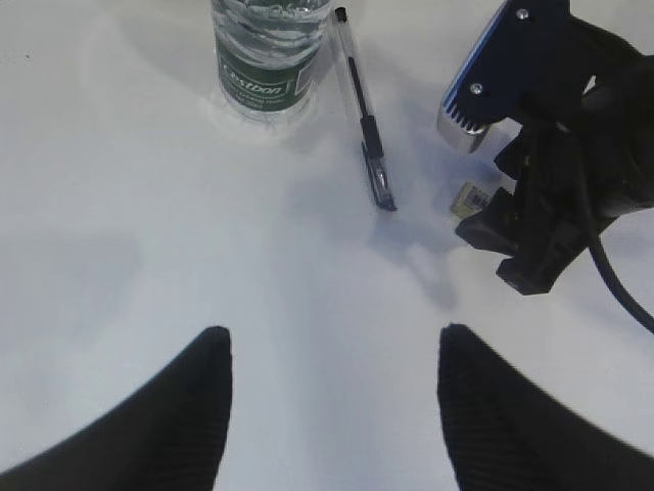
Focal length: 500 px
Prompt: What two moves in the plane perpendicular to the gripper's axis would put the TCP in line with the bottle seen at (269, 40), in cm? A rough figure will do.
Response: left by 3 centimeters, up by 7 centimeters

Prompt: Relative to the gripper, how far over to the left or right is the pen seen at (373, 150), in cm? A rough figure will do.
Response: right by 3 centimeters

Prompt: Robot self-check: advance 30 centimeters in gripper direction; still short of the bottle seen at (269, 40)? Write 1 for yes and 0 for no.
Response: 0

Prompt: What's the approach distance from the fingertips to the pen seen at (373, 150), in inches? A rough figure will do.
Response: approx. 9 inches

